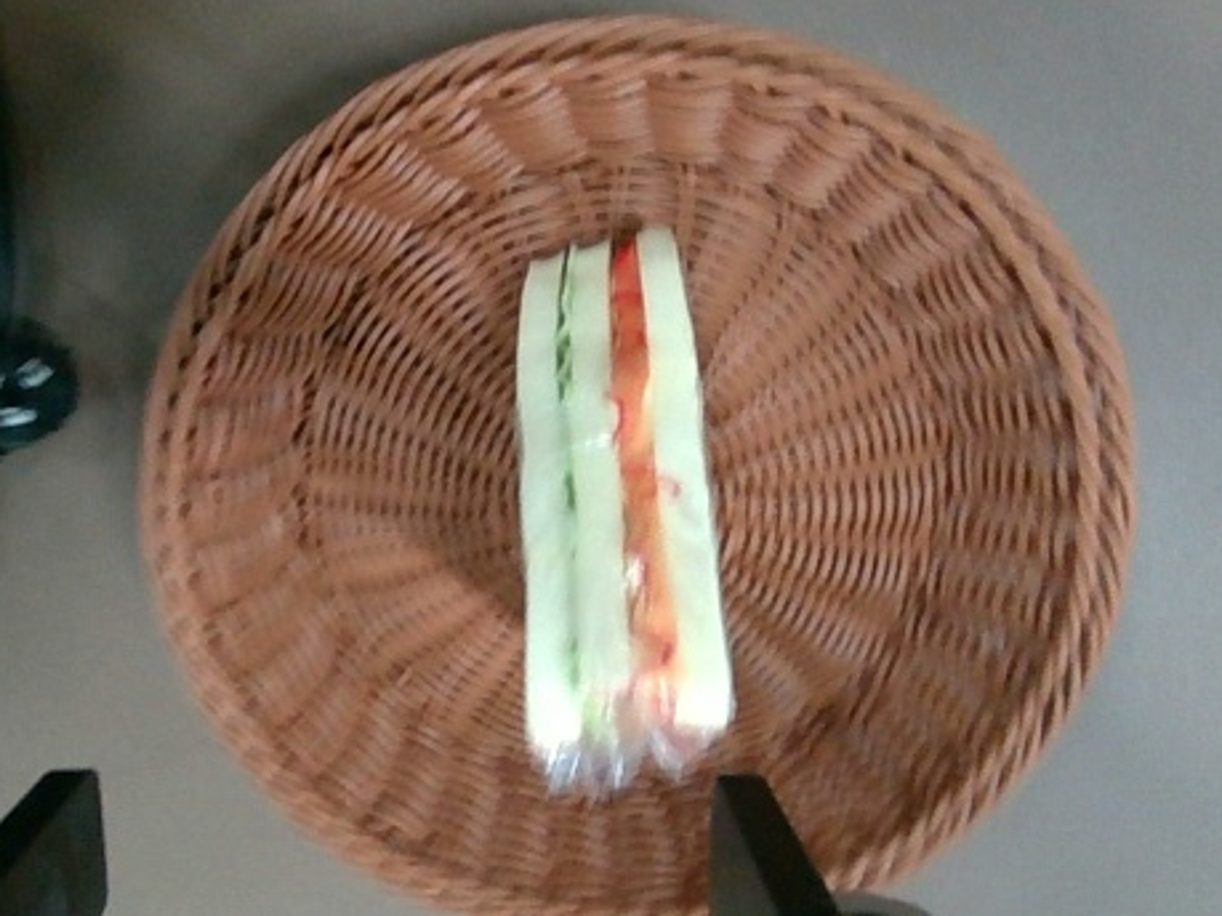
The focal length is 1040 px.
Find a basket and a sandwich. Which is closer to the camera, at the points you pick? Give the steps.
Basket: pixel (275, 605), depth ≈ 35.4 cm
Sandwich: pixel (618, 507), depth ≈ 26.6 cm
Compare the depths: 26.6 < 35.4
Answer: sandwich
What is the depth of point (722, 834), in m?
0.14
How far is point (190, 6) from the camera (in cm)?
33.1
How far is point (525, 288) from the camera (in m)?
0.32
